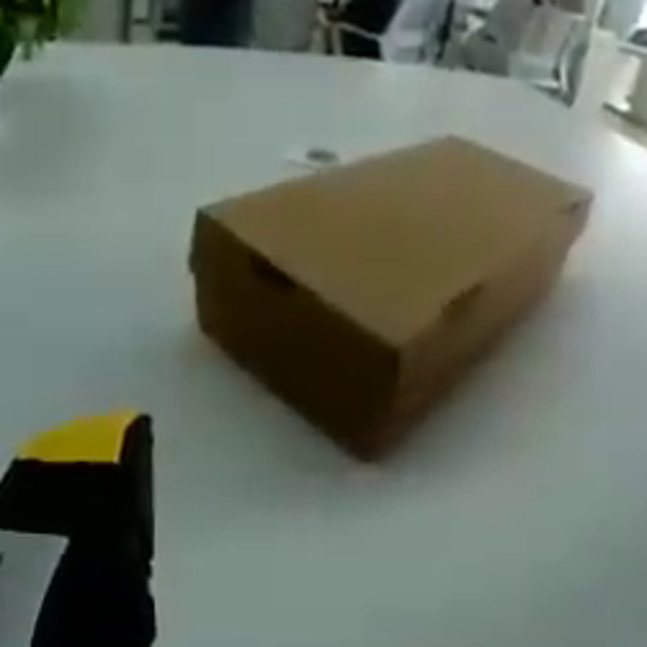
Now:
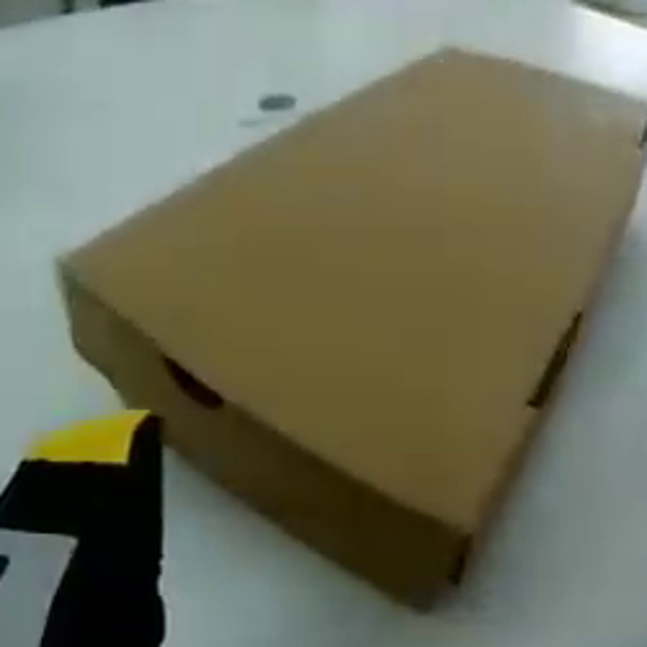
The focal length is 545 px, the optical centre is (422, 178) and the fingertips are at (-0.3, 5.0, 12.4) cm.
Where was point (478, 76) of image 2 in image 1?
[468, 157]
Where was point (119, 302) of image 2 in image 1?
[237, 228]
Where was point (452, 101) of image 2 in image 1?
[448, 170]
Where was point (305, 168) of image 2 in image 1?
[340, 198]
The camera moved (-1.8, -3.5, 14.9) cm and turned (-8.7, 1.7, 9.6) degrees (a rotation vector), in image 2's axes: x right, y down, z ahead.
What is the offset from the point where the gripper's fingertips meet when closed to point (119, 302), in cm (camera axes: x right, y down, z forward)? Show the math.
Match in image 1: (237, 228)
Lens distortion: too large to triangulate
Depth ≈ 14.4 cm
Right of the camera ≈ -9.2 cm
Down from the camera ≈ 3.8 cm
Offset = (right, down, depth) − fingertips = (-9.2, 3.8, 14.4) − (-0.3, 5.0, 12.4) = (-8.9, -1.2, 2.0) cm
Between the fingers? no
